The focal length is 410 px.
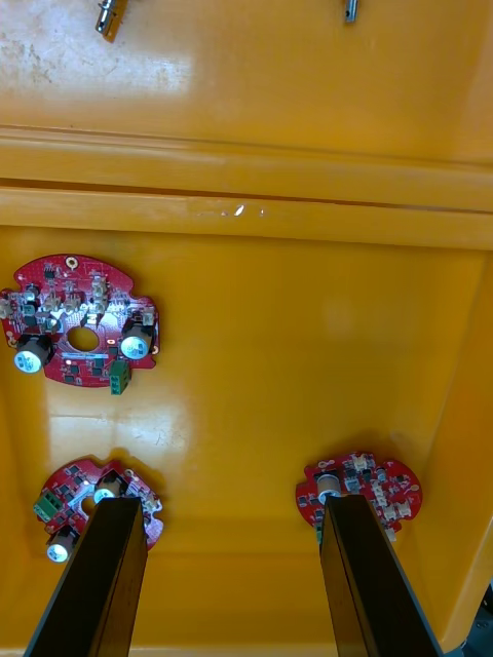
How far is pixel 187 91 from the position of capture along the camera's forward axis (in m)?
0.202

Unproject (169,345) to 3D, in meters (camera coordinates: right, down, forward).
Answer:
(-0.042, 0.017, 0.253)

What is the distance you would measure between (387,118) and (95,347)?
0.687 ft

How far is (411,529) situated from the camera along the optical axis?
0.313 m

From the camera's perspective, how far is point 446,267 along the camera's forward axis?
242 mm

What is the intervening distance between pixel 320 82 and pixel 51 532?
0.346m

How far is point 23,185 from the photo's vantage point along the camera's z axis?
15.6cm

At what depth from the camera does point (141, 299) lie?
0.229 m

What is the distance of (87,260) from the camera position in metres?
0.217

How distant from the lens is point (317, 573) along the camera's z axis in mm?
317

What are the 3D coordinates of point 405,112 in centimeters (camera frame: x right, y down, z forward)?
(8.8, -10.8, 20.9)

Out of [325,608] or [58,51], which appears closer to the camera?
[58,51]

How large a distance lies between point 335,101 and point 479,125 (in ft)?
0.261

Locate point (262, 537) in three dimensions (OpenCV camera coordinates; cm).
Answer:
(2.1, 17.5, 32.0)

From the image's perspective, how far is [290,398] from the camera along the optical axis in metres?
0.272

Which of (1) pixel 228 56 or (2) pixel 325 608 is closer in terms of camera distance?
(1) pixel 228 56

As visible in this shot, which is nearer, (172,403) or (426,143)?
(426,143)

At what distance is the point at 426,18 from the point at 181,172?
0.149 m

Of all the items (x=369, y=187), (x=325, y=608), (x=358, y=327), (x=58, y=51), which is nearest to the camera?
(x=369, y=187)

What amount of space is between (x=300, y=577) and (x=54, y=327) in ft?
0.864

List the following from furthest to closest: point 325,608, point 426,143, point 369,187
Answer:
1. point 325,608
2. point 426,143
3. point 369,187

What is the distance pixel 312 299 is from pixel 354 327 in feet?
0.112

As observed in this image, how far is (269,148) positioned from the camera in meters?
0.212
